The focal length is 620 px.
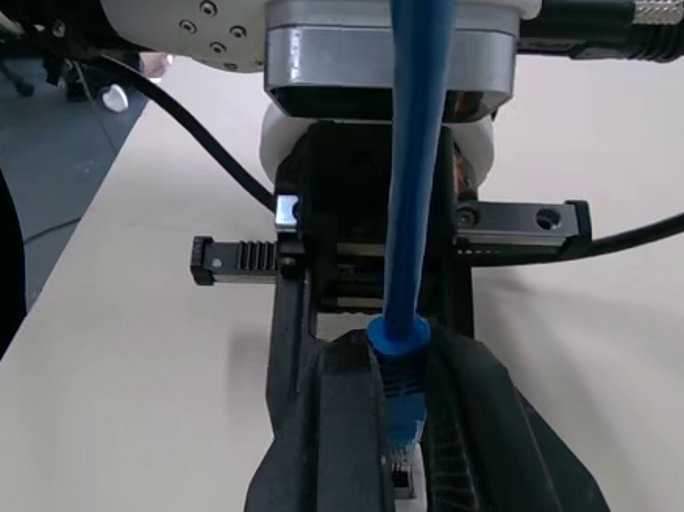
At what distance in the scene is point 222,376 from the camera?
191 millimetres

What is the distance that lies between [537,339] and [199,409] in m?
0.114

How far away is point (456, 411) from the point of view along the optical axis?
0.239ft

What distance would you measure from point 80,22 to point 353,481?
0.181 metres

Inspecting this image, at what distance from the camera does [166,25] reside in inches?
7.34

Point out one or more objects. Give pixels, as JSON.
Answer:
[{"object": "blue cable", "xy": [411, 150]}]

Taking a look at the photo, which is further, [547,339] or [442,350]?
[547,339]

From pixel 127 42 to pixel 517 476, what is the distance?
0.184m

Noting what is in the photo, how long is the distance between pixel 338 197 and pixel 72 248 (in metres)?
0.151

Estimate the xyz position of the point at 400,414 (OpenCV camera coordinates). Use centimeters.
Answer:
(1.0, 2.6, 10.0)

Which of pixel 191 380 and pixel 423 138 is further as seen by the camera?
pixel 191 380

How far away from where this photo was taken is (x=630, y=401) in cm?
18.8

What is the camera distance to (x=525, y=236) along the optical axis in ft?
0.469

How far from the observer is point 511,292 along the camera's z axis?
0.227 m

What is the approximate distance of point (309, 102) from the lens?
102 mm

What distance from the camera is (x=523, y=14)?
3.75 inches

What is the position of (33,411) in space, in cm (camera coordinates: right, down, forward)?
(-9.4, 4.7, 18.3)

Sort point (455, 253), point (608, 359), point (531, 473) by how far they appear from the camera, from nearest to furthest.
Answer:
point (531, 473), point (455, 253), point (608, 359)
